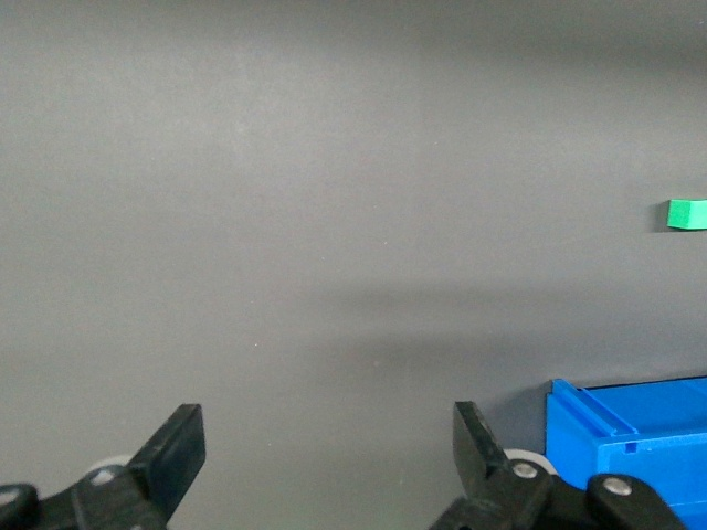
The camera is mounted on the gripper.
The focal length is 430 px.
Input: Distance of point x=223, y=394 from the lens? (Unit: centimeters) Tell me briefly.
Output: 56.8 cm, roughly.
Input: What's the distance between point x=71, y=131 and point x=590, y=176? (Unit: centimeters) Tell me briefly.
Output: roughly 62.9 cm
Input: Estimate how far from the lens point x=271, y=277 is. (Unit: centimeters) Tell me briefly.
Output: Roughly 54.0 cm.
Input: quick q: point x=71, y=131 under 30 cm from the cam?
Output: No
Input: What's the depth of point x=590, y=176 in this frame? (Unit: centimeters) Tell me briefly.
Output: That's 53.8 cm.
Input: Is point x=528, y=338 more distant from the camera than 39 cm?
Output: Yes
